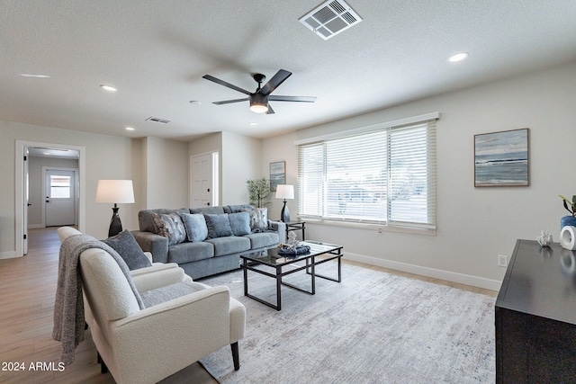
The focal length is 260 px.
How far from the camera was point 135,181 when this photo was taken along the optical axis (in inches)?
242

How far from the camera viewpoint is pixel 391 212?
4012mm

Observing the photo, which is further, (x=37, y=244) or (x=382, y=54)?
(x=37, y=244)

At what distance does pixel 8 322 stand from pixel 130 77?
2.67 metres

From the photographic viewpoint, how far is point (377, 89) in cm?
331

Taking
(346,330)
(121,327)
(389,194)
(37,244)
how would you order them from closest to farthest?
(121,327), (346,330), (389,194), (37,244)

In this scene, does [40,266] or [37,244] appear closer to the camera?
[40,266]

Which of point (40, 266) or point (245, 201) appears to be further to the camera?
point (245, 201)

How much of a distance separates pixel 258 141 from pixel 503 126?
460 centimetres

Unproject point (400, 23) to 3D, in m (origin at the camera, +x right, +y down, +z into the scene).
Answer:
(0.89, -1.34, 2.04)

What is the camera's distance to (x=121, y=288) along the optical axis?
4.12 feet

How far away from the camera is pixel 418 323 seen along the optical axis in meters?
2.32

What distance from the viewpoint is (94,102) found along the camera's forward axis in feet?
11.9

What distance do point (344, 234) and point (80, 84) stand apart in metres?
4.36

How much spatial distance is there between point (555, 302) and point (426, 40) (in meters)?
2.20

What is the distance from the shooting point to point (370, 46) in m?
2.34

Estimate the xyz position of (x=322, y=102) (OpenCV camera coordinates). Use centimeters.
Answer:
(51, -132, 379)

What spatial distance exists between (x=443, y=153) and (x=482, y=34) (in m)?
1.61

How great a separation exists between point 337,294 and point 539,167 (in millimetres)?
2651

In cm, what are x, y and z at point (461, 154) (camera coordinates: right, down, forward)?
(227, -50, 335)

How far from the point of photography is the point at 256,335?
2117mm

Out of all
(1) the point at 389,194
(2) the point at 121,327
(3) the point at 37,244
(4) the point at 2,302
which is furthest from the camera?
(3) the point at 37,244

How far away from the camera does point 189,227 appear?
3619 millimetres
